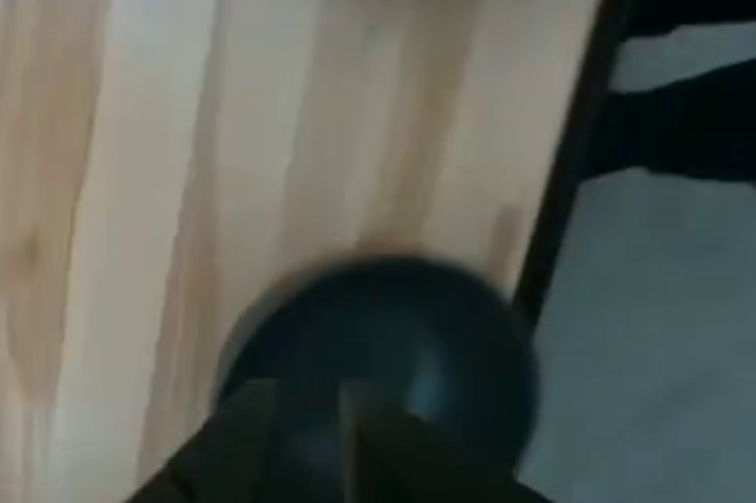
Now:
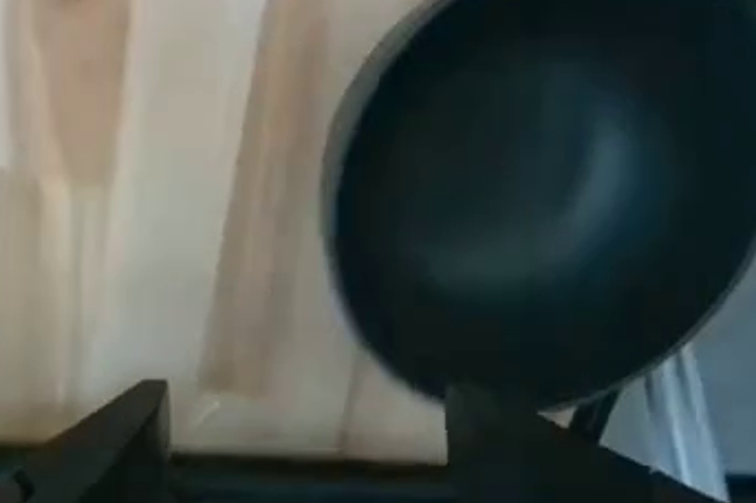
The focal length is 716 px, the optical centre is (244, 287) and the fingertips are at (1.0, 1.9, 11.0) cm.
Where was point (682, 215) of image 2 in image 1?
[480, 420]
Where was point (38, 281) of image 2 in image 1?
out of view
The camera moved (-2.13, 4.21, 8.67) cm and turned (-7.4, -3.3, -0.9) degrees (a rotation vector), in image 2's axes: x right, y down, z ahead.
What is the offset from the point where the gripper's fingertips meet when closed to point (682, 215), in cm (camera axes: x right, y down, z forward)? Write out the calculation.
In image 1: (480, 420)
Lens distortion: small
Without the rotation = (480, 420) rotated by (7.4, 3.3, 0.9) degrees = (521, 332)
Shift in x = 521 − 682 = -161 px
Pixels from centre = 521 − 244 = 277 px
Depth = (focal length × move right − pixels from centre × move ahead) / shift = (716 × (-2.13) − 277 × 8.67) / (-161) = (-1525.08 − 2401.59) / (-161) = -3926.67 / (-161) = 24.4 cm
Right of the camera ≈ 15.1 cm
Down from the camera ≈ -2.5 cm
Offset = (right, down, depth) − fingertips = (15.1, -2.5, 24.4) − (1.0, 1.9, 11.0) = (14.1, -4.4, 13.4) cm
Between the fingers? no
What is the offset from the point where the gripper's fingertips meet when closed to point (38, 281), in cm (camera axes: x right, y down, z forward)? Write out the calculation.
In image 1: out of view, so can't triangulate
Depth ≈ 27.4 cm
Right of the camera = (x − centre x) × depth / focal length = (38 − 244) × 27.4 / 716 = -7.9 cm
Down from the camera = (y − centre y) × depth / focal length = (281 − 287) × 27.4 / 716 = -0.2 cm
Offset = (right, down, depth) − fingertips = (-7.9, -0.2, 27.4) − (1.0, 1.9, 11.0) = (-8.9, -2.1, 16.4) cm
Between the fingers? no
